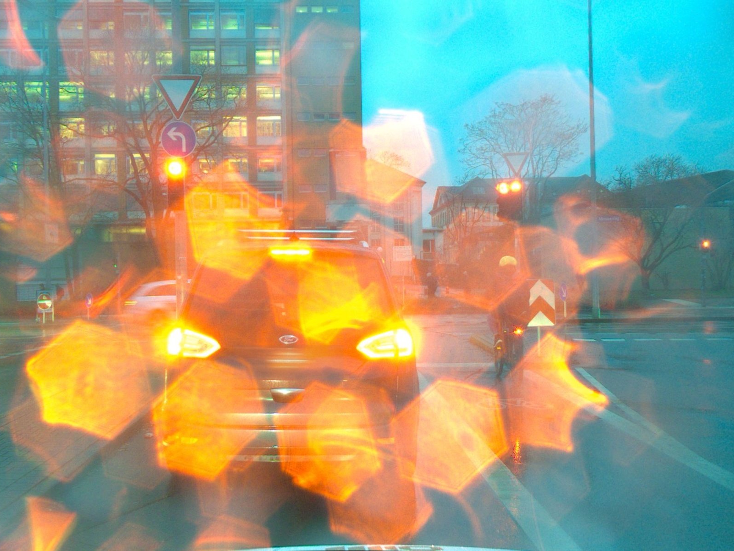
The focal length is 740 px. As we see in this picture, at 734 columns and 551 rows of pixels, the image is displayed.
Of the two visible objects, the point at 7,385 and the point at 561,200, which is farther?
the point at 7,385

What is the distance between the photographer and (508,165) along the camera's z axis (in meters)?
15.6

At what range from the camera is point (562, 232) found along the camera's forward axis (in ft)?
40.9

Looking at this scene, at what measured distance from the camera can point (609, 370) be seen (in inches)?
483

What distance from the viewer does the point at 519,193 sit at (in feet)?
41.4

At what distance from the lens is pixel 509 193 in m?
12.7

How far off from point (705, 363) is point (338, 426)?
917 cm

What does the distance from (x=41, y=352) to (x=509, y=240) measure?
2147 cm

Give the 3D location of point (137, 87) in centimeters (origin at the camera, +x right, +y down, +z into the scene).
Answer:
(-382, -297, 1221)

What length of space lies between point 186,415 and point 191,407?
0.08 metres

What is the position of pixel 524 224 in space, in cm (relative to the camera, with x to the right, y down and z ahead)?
(267, -82, 1262)

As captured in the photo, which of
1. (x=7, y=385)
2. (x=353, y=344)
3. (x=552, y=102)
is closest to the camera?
(x=353, y=344)

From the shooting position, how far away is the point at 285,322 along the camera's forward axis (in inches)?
184

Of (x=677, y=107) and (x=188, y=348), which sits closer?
(x=188, y=348)

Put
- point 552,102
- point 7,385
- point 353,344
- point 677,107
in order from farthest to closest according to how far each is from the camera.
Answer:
1. point 7,385
2. point 552,102
3. point 677,107
4. point 353,344

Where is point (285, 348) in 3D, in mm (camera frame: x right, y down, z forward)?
(-515, 442, 4676)

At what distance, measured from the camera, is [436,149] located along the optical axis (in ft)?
51.6

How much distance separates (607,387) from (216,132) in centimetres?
738

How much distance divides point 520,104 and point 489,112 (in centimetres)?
54

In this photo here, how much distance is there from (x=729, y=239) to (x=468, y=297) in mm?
38529

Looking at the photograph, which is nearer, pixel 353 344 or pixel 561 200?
pixel 353 344

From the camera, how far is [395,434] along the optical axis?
185 inches

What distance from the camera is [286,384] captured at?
4.64m
